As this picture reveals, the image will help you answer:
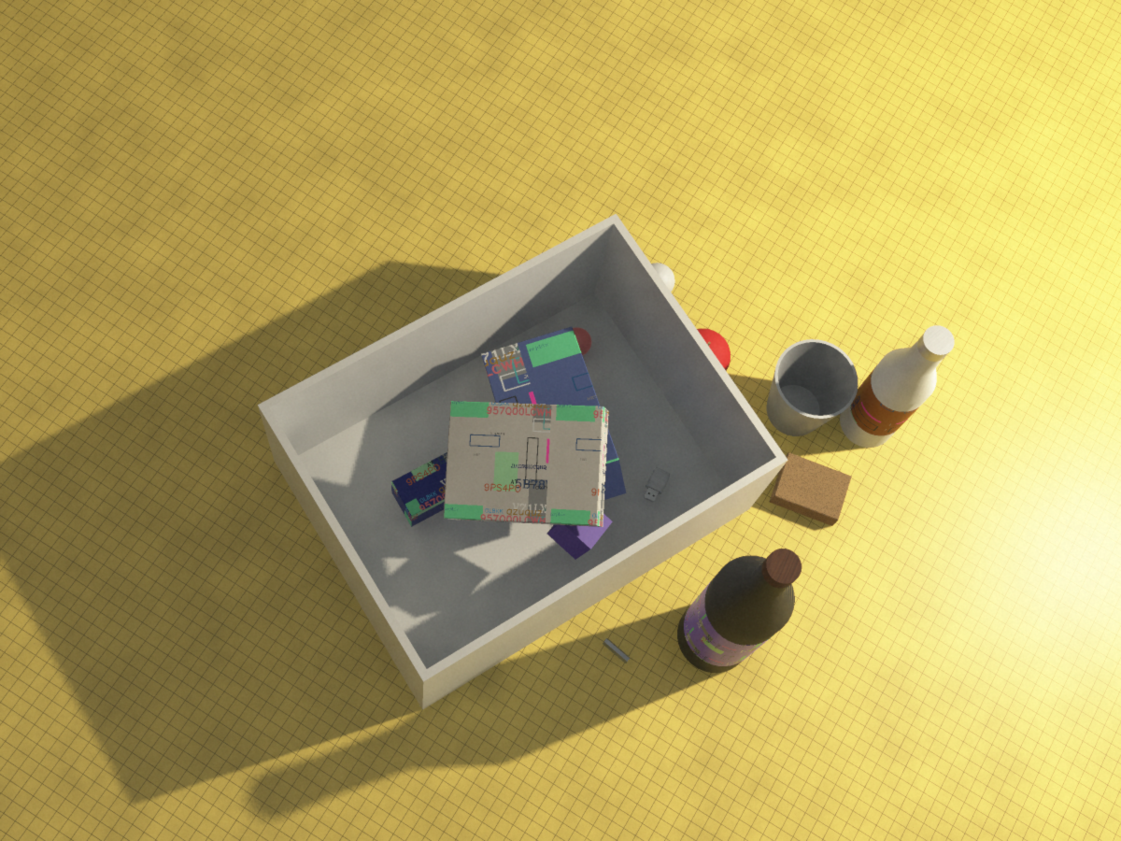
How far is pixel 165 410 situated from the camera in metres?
1.504

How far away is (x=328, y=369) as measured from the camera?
53.39 inches

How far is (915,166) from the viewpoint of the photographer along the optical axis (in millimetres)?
1689

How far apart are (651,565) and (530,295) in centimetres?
30.3

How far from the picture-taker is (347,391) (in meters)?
1.420

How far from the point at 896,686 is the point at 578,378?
1.492 feet

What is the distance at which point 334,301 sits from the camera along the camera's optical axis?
1.563 meters

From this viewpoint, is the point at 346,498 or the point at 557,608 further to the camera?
the point at 346,498

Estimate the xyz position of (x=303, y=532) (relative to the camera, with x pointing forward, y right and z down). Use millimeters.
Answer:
(1475, -263, 114)

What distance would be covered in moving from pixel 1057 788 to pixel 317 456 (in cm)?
82.8

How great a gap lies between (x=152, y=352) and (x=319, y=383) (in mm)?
266

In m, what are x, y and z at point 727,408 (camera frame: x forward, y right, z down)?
(1.418, 0.164, -0.011)

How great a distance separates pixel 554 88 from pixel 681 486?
0.499 m

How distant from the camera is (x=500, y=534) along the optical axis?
149.1 centimetres

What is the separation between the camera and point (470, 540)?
1486mm

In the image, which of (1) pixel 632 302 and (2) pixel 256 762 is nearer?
(2) pixel 256 762

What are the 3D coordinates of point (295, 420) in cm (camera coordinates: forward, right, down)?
(140.5, -25.8, 0.0)

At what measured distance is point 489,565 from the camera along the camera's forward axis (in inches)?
58.22

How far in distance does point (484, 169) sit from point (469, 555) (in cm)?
44.9

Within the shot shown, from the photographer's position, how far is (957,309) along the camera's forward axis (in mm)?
1631

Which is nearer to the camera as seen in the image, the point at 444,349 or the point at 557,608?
the point at 557,608
